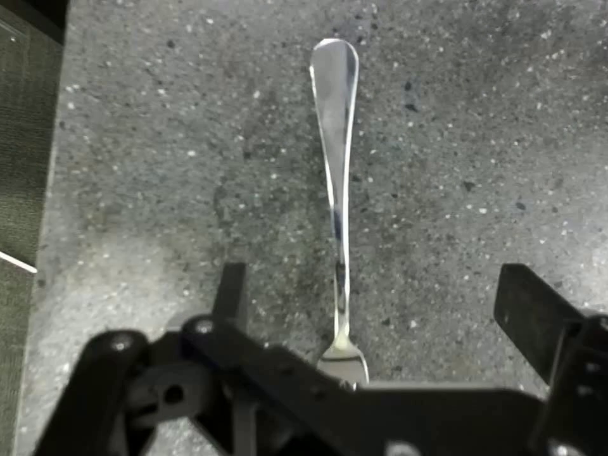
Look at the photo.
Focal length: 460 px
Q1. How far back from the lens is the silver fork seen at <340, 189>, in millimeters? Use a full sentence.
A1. Looking through the camera, the silver fork seen at <340, 189> is about 215 millimeters away.

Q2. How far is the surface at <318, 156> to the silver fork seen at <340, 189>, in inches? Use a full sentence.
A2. The vector from the surface at <318, 156> to the silver fork seen at <340, 189> has a length of 0.7 inches.

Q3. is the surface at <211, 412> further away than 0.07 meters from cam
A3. yes

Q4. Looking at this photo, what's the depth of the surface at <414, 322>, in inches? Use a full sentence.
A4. The distance between the lens and the surface at <414, 322> is 8.9 inches.

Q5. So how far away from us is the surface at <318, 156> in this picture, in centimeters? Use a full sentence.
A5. The z-distance from the camera to the surface at <318, 156> is 21.2 centimeters.

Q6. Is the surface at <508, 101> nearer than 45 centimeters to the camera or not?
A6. yes

